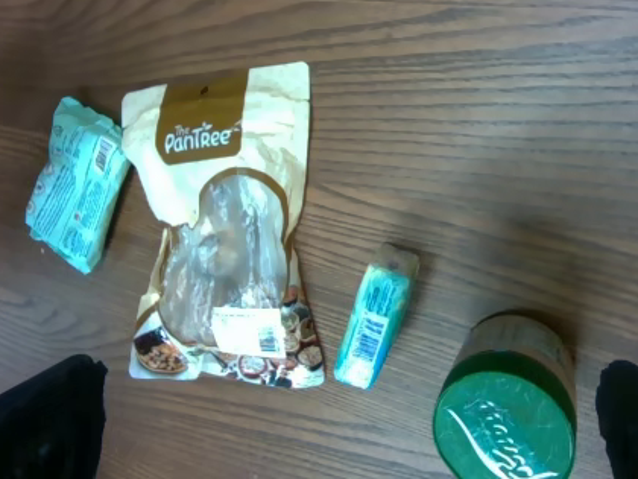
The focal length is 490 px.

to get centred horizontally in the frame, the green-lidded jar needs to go left.
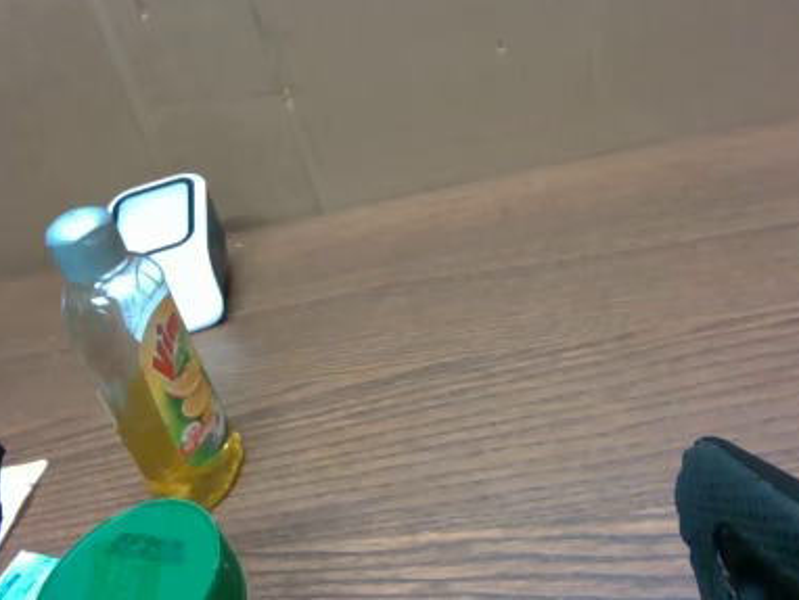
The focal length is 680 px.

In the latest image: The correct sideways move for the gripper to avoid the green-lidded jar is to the right.
